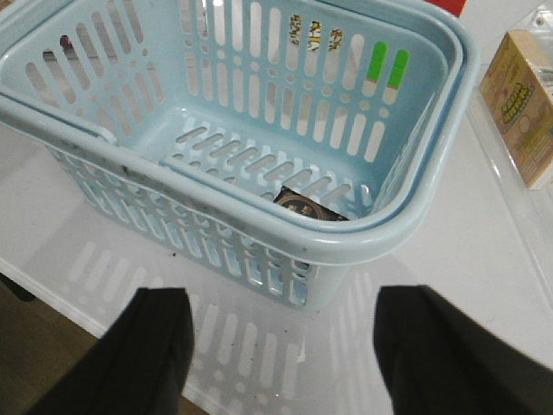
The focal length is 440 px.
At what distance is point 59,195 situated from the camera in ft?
1.493

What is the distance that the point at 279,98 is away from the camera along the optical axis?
43.9 centimetres

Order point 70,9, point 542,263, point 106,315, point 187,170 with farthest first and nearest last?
1. point 542,263
2. point 106,315
3. point 70,9
4. point 187,170

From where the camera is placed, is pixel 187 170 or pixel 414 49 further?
pixel 414 49

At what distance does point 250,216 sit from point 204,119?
0.309 m

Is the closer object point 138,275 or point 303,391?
point 303,391

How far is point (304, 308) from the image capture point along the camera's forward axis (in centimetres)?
38.2

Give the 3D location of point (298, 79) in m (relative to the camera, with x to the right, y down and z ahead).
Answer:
(0.020, -0.119, 0.412)

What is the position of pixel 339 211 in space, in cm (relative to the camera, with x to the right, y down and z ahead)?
(6.3, 0.4, 44.6)

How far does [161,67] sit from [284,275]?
264mm

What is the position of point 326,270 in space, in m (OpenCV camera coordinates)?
(0.033, 0.041, 0.294)

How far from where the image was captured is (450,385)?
0.081 metres

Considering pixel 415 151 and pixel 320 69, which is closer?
pixel 415 151

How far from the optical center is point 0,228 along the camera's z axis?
0.432 metres

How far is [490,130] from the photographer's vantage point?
518 mm

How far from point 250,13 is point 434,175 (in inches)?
9.07

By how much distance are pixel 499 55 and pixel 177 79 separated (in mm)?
357

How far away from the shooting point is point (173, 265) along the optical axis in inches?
16.32

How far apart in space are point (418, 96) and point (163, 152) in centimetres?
26.6

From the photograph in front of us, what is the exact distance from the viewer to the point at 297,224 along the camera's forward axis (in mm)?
224

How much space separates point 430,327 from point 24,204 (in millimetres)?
454

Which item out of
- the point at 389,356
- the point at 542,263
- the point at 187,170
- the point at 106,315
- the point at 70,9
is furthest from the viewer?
the point at 542,263

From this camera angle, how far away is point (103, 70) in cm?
39.7
